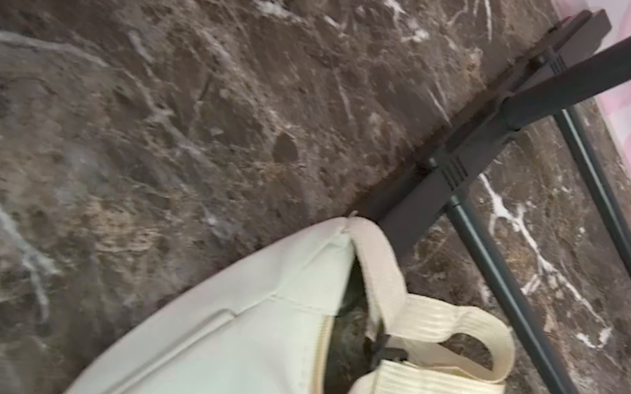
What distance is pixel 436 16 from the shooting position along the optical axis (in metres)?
0.360

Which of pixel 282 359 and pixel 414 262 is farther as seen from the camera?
pixel 414 262

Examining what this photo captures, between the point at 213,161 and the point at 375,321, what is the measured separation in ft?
0.381

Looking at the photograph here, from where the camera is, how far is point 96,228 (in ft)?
0.775

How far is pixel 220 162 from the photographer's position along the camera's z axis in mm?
266

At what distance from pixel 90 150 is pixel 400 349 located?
0.181 meters

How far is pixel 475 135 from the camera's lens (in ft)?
1.014

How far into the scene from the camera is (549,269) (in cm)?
36.2

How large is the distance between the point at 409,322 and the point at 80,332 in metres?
0.158

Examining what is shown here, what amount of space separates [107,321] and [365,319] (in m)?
0.129

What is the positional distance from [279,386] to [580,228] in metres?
0.318

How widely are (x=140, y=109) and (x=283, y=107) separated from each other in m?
0.073

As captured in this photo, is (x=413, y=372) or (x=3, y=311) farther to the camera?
(x=413, y=372)

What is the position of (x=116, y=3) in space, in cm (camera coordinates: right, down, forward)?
(-9.0, -8.5, 26.3)

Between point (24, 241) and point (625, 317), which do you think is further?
point (625, 317)

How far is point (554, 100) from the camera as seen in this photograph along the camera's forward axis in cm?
28.8

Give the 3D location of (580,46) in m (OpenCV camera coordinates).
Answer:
(0.241, -0.129, 0.390)

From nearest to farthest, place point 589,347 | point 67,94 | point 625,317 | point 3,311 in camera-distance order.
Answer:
point 3,311
point 67,94
point 589,347
point 625,317

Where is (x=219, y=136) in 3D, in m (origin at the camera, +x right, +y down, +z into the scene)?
(-0.047, -0.028, 0.269)

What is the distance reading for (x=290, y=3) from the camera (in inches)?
12.01

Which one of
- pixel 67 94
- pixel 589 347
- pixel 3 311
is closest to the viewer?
pixel 3 311

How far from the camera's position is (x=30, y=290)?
0.222m

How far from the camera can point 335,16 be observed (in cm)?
31.8
